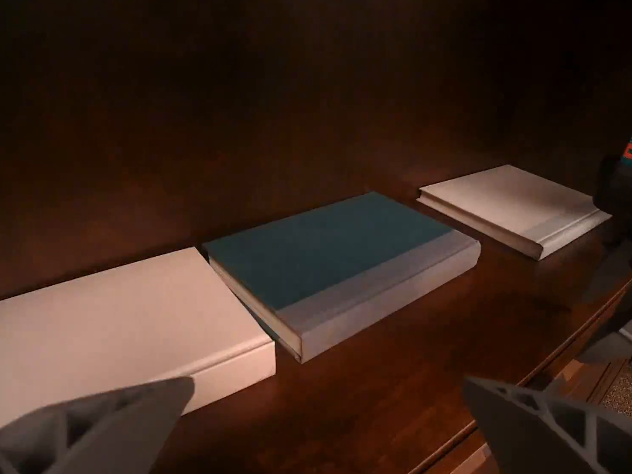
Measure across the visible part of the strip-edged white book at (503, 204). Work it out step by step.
True size ~ 20.6 cm
Opposite edges: (442, 181), (583, 235)
Size in pixels = sqrt((583 - 442)**2 + (235 - 181)**2) = 151 px
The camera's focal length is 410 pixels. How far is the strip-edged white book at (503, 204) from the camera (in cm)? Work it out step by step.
Distance from the camera = focal length * true size / size in pixels = 410 * 20.6 / 151 = 55.9 cm
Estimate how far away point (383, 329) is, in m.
0.358
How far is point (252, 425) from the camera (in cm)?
27.1
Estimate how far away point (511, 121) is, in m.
0.656
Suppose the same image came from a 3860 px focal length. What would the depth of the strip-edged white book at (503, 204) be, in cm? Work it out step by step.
Distance from the camera = focal length * true size / size in pixels = 3860 * 20.6 / 151 = 526.6 cm
